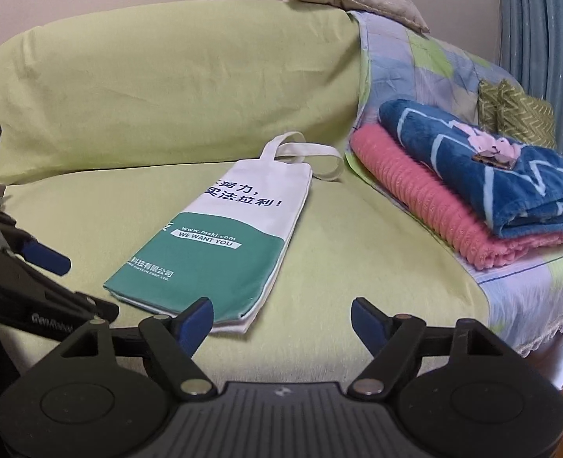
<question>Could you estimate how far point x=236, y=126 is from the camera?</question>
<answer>0.670 m</answer>
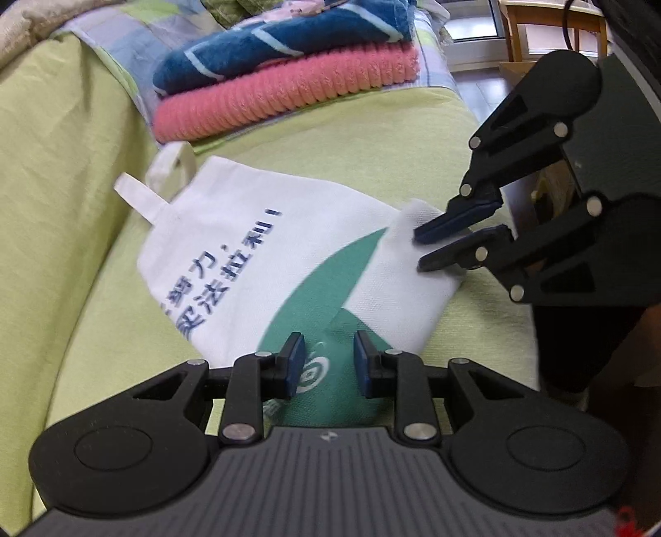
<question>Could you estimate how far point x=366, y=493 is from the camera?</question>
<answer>0.044 m</answer>
